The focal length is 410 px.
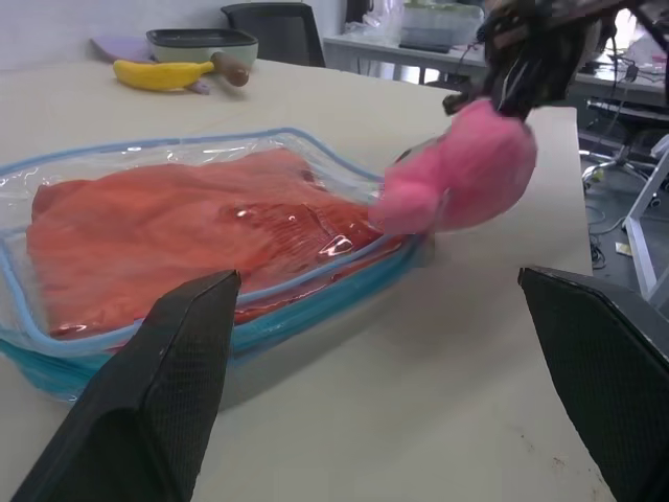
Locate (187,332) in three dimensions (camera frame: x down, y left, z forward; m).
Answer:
(0.013, 0.024, 0.069)

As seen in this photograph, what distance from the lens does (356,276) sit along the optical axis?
0.720 ft

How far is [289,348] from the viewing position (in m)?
0.207

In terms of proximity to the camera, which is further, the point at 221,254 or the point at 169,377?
the point at 221,254

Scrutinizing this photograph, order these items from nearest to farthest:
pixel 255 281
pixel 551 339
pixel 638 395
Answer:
pixel 638 395 → pixel 551 339 → pixel 255 281

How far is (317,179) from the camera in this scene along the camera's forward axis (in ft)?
0.991

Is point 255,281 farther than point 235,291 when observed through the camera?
Yes

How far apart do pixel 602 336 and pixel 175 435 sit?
0.073 metres

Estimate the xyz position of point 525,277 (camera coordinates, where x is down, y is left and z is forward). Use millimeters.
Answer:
(6, -47, 99)

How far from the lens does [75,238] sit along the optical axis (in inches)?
8.27

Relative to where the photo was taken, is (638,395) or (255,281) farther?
(255,281)

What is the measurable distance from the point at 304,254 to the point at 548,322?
5.57 inches

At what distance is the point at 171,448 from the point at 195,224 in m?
0.176

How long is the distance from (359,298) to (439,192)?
72 millimetres

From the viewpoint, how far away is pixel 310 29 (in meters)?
1.053

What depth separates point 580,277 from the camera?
3.30 inches

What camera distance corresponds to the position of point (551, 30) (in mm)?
230

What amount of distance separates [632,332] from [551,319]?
0.074 ft

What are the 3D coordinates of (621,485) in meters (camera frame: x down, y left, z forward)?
(0.038, -0.046, 0.065)

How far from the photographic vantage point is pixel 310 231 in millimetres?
229

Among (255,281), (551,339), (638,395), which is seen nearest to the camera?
(638,395)

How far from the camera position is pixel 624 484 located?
0.065 metres
